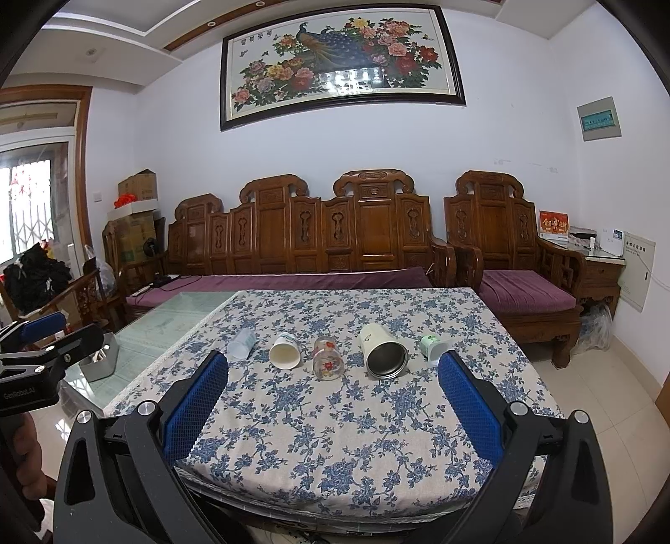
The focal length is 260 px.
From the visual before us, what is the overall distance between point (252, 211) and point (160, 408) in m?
1.869

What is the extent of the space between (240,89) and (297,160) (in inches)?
32.94

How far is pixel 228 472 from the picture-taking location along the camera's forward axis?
0.990ft

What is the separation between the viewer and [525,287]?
42.56 inches

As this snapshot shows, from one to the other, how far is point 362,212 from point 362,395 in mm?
1334

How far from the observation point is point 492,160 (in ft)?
4.512

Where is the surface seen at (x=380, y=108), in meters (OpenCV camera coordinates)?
(0.313, -1.171, 1.434)

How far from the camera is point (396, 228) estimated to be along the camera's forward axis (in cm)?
158.0

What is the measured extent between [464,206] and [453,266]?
0.740 m

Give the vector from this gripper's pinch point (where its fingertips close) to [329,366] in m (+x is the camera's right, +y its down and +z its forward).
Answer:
(-0.010, 0.157, 0.440)

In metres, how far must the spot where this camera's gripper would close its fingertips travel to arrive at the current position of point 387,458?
0.319

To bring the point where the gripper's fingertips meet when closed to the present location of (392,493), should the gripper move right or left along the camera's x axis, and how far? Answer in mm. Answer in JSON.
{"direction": "right", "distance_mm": 81}

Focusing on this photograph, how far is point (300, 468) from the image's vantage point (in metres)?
0.319

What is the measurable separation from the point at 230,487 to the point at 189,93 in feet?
8.742

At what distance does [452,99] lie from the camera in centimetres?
129.4

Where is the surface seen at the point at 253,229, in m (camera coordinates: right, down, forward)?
(-0.575, -0.378, 1.777)

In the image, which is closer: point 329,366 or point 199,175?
point 329,366

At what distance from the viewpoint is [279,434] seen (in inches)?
15.35

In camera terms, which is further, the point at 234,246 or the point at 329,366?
the point at 234,246

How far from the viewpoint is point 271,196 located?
1718mm

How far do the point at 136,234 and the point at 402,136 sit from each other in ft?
7.251

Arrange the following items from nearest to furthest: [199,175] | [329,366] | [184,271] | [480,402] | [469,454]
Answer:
[480,402], [469,454], [329,366], [199,175], [184,271]

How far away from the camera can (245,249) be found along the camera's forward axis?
71.08 inches

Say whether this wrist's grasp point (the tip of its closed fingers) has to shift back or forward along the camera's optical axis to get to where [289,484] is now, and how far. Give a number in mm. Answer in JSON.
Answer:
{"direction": "forward", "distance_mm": 159}

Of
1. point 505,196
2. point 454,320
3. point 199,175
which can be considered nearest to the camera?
point 454,320

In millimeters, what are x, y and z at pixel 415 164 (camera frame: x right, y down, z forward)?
(536, -776, 1511)

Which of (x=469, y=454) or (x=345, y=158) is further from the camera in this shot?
(x=345, y=158)
